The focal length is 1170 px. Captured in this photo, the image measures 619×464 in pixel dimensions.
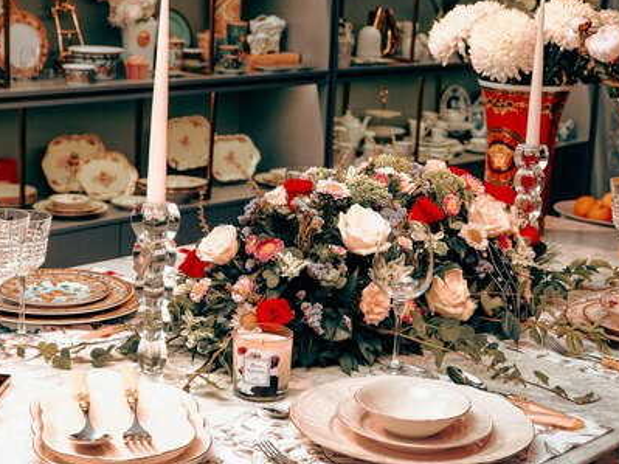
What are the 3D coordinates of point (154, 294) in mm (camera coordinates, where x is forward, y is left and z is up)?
(1552, 206, -82)

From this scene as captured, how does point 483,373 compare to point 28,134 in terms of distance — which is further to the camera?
point 28,134

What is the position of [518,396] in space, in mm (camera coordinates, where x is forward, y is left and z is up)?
(1642, -291, -228)

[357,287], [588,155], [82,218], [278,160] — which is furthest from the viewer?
[588,155]

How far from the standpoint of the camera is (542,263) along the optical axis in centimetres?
207

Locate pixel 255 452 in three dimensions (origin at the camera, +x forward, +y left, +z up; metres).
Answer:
(1.41, 0.07, -0.26)

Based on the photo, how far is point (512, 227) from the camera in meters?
1.93

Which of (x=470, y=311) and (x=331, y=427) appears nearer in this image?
(x=331, y=427)

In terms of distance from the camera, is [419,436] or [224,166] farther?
[224,166]

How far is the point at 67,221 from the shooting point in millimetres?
3597

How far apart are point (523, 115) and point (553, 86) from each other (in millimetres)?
92

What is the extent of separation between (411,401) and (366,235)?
0.97 feet

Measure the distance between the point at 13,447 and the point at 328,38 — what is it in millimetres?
2936

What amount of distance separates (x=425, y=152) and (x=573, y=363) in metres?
3.01

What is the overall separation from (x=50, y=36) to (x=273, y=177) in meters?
0.92

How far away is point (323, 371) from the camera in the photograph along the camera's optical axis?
5.60 feet

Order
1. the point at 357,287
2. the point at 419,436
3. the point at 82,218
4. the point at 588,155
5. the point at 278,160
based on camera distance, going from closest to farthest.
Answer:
1. the point at 419,436
2. the point at 357,287
3. the point at 82,218
4. the point at 278,160
5. the point at 588,155

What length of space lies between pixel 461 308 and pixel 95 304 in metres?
0.58

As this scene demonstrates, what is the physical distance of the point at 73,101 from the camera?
11.5ft

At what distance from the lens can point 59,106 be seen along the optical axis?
12.5 feet

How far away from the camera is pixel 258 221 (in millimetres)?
1767

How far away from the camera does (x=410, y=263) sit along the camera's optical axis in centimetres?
167

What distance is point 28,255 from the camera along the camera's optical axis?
1.69 metres
